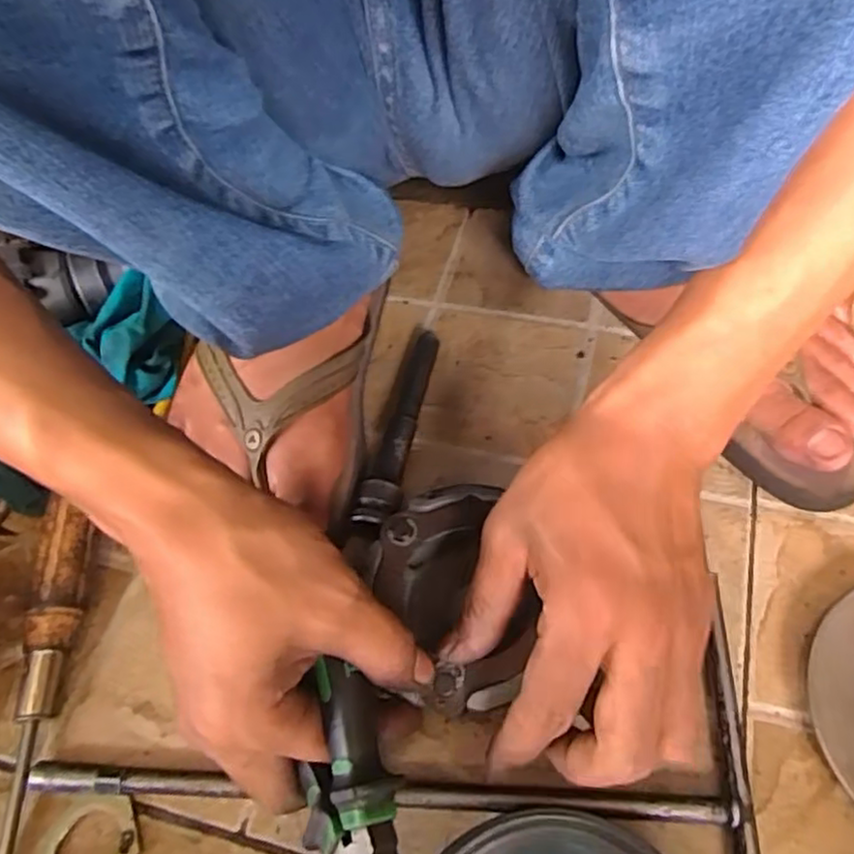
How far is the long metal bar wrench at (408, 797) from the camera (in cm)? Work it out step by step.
Edge pixels: (29, 778), (741, 811)
Physical size across the line of sight ≈ 29.9 cm
Apparent size = sqrt((741 - 29)^2 + (811 - 778)^2) = 713 px
Focal length ≈ 690 px
Depth = focal length * physical size / apparent size = 690 * 29.9 / 713 = 28.9 cm
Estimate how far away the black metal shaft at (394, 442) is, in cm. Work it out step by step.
Edge pixels: (433, 330), (366, 530)
Physical size across the line of sight ≈ 11.8 cm
Apparent size = sqrt((433 - 366)^2 + (530 - 330)^2) = 211 px
Depth = focal length * physical size / apparent size = 690 * 11.8 / 211 = 38.6 cm
